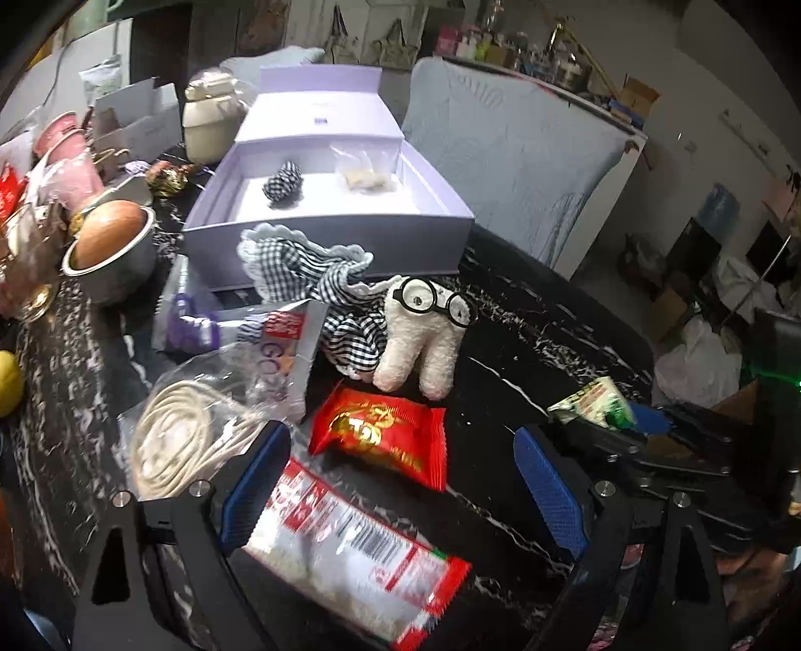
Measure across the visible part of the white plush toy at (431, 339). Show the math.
True span ≈ 4.0 cm
Edges: (387, 332), (459, 345)
Span in the image = √((459 - 387)² + (345 - 332)²) = 73 px
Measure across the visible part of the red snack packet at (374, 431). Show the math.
True span ≈ 6.6 cm
Edges: (315, 415), (446, 451)
Span in the image = √((446 - 315)² + (451 - 415)²) = 136 px
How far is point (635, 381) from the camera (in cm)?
22.7
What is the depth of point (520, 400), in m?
0.195
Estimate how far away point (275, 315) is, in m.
0.145
